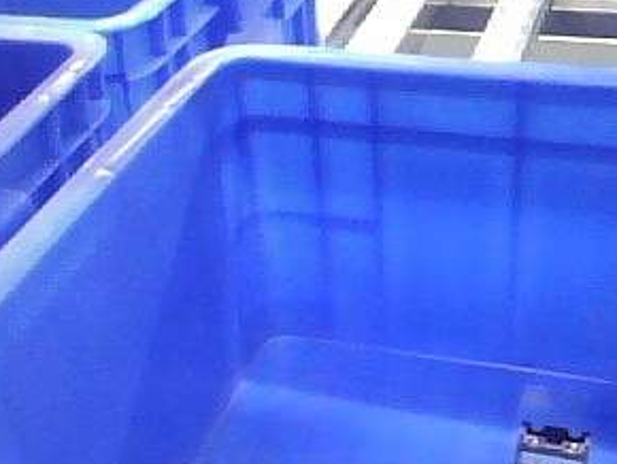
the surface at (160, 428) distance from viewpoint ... 44.1 cm
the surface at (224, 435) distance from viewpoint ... 49.1 cm
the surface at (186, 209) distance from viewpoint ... 44.4 cm
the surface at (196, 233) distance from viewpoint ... 45.9 cm
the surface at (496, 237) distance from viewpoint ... 47.5 cm
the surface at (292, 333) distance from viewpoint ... 54.4 cm
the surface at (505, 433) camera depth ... 47.9 cm
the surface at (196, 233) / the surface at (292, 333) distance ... 10.8 cm
